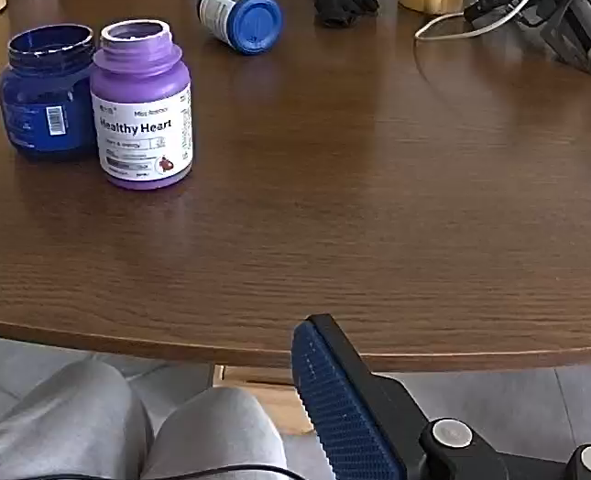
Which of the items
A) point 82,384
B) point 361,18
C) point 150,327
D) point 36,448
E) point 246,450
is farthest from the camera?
point 361,18

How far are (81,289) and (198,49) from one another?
0.35 metres

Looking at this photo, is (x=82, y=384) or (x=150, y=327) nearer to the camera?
(x=150, y=327)

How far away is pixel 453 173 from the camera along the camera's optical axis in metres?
0.40

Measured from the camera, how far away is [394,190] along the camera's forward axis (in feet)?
1.23

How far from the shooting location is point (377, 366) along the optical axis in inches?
10.61

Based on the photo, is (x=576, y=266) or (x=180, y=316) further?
(x=576, y=266)

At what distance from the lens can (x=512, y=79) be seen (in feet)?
1.80

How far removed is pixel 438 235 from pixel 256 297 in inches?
4.90

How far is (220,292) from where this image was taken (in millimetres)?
290

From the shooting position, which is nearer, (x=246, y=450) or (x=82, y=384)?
(x=246, y=450)

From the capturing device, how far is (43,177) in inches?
14.01

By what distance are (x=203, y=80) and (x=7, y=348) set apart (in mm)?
872

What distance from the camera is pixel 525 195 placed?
1.262 feet

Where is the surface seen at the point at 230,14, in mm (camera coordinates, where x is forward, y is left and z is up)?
(508, 55, 215)

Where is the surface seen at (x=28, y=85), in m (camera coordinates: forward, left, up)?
(0.332, 0.174, 0.102)

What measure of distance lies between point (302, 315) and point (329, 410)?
0.18 meters

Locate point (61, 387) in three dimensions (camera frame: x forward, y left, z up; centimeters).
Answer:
(47.1, 20.4, -13.9)

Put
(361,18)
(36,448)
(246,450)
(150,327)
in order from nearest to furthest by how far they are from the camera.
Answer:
(150,327), (36,448), (246,450), (361,18)

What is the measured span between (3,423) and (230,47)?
427 mm

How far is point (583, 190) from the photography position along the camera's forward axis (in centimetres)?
39.5

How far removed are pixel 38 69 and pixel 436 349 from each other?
29.6 centimetres

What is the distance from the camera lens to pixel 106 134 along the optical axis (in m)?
0.33
